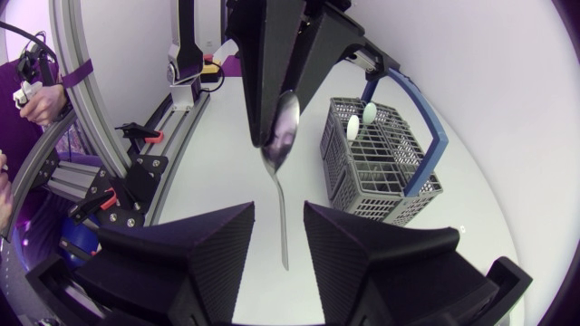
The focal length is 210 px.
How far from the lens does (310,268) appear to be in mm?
263

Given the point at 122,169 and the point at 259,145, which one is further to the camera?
the point at 122,169

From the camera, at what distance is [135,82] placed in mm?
1404

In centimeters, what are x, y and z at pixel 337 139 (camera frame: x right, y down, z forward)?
(8.7, -2.0, 31.3)

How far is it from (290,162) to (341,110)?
0.14 m

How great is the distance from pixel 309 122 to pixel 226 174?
0.822 ft

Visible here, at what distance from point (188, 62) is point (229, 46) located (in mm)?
686

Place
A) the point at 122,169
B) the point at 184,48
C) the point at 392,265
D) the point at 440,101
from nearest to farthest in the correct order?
1. the point at 392,265
2. the point at 122,169
3. the point at 184,48
4. the point at 440,101

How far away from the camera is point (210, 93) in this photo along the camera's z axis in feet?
1.92

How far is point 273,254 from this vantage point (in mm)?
275

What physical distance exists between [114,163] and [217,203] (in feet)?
0.59

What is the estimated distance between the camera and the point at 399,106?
2.125 feet

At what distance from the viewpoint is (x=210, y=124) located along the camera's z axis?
0.48m

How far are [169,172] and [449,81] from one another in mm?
985

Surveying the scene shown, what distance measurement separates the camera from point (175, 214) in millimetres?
302

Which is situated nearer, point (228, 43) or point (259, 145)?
point (259, 145)

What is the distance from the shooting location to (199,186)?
349 mm

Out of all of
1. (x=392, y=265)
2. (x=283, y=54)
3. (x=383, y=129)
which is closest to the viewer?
(x=392, y=265)

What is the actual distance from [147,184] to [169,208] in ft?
0.21

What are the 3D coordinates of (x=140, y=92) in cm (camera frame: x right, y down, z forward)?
(-128.4, -54.7, 150.8)

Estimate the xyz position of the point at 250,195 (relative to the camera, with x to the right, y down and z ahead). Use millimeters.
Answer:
(-53, 73, 347)

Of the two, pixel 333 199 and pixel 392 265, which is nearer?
pixel 392 265

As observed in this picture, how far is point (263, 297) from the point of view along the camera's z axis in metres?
0.23
